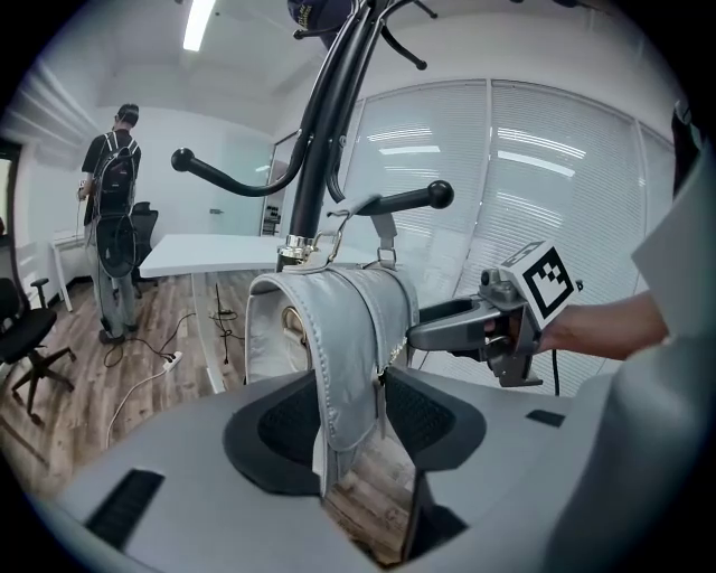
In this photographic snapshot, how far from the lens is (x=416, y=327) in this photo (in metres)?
0.16

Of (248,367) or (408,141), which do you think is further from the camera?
(408,141)

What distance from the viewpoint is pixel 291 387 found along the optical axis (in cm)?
7.9

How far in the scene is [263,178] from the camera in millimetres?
2375

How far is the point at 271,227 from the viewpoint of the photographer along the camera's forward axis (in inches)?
112.43

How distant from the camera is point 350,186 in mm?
1325

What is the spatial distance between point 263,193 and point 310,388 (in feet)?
0.56

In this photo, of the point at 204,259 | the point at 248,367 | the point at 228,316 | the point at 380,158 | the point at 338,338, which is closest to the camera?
the point at 338,338

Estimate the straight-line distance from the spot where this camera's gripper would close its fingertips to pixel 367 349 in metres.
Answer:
0.01

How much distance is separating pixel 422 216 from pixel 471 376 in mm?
1054

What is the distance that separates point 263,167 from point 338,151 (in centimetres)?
324.5

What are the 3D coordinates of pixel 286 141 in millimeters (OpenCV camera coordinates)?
(-1093, -2323, 2076)

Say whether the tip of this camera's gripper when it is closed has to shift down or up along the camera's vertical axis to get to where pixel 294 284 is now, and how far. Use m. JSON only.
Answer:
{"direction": "up", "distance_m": 0.055}

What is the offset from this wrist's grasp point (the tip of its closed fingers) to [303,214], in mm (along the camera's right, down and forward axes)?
(-63, -131, 55)

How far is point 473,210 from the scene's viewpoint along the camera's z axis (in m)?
0.77

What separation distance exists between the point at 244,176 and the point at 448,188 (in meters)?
3.22

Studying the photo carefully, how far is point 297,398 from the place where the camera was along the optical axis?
7.8 centimetres

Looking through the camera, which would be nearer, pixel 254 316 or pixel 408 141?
pixel 254 316

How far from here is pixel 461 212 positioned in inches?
32.10

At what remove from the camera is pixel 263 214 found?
263.1 cm

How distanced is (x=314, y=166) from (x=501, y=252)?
0.97m

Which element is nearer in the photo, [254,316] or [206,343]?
[254,316]

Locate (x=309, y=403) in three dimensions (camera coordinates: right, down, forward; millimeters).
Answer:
(-27, 68, 86)

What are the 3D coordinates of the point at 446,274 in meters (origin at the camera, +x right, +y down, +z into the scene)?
(0.530, -0.074, 0.911)

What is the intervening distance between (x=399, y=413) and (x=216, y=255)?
48.8cm

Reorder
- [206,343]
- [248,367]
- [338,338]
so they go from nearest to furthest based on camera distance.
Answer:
[338,338]
[248,367]
[206,343]

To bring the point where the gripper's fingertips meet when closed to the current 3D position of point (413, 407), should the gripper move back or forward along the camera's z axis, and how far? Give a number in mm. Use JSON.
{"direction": "back", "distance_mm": 30}
